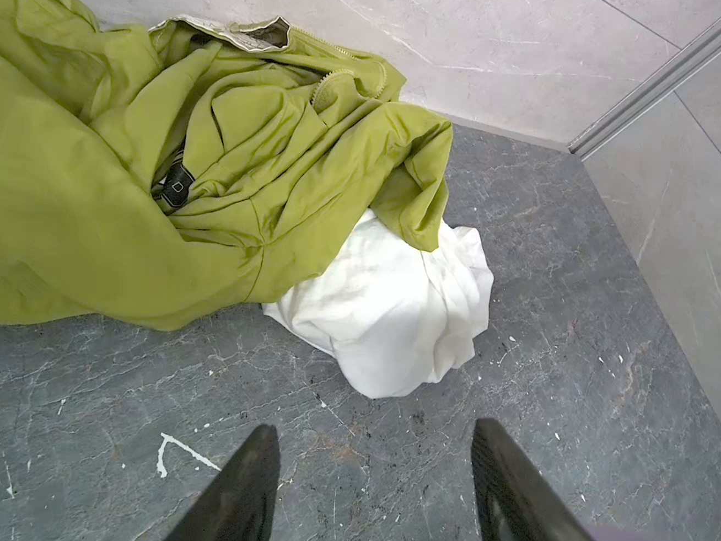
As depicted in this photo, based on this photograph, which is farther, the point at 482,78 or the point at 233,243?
the point at 482,78

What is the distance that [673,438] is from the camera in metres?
0.499

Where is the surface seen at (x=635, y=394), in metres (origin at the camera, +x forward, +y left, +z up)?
(0.505, -0.379, -0.158)

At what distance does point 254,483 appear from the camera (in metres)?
0.082

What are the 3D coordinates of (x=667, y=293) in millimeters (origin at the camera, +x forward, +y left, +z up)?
(656, -565, -39)

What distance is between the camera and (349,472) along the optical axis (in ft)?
1.024

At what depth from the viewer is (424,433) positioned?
1.157ft

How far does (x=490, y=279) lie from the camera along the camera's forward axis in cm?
45.2

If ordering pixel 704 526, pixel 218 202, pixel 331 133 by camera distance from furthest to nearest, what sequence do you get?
1. pixel 704 526
2. pixel 331 133
3. pixel 218 202

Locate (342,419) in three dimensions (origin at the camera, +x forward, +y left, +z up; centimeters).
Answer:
(32.6, 1.4, -11.7)

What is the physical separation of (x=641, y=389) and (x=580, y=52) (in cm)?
50.0

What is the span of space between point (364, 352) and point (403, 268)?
0.267ft

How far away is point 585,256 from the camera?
59.9cm

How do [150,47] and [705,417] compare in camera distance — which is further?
[705,417]

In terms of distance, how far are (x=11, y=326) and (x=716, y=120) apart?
936 mm

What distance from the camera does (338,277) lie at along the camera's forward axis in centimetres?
31.6

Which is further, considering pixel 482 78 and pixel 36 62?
pixel 482 78

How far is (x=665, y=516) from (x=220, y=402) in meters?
0.510

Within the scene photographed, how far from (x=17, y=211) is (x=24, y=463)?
140 millimetres

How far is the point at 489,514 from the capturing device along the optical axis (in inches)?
3.20

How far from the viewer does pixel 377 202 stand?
0.350 metres

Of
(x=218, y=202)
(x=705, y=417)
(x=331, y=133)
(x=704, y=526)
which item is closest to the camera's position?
(x=218, y=202)

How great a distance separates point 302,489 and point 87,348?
18.1 centimetres
